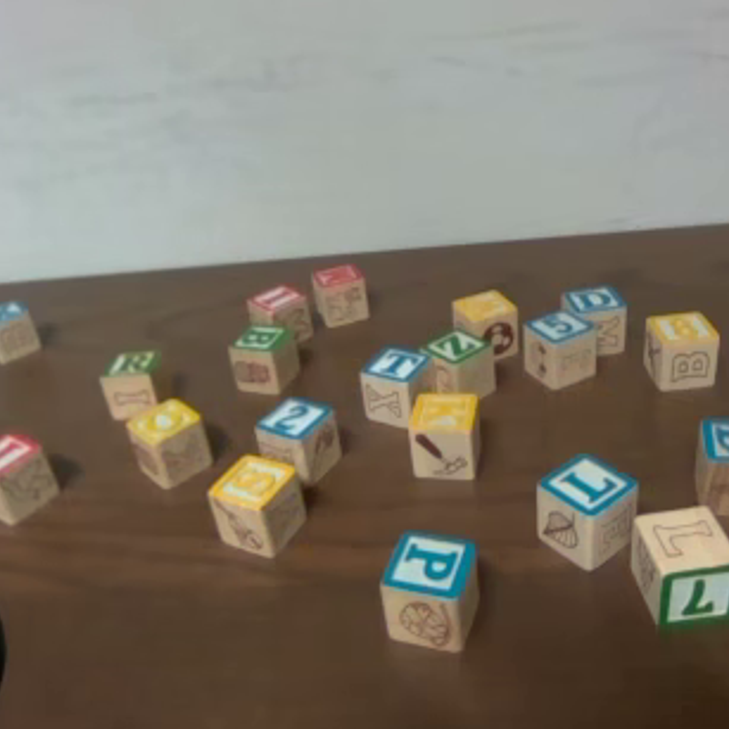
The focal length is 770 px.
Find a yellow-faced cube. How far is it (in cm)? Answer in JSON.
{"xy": [255, 495], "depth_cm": 33.5}
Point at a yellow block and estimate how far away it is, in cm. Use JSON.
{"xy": [445, 411], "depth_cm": 36.9}
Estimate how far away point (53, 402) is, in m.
0.485
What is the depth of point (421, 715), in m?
0.270
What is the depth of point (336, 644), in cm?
30.1
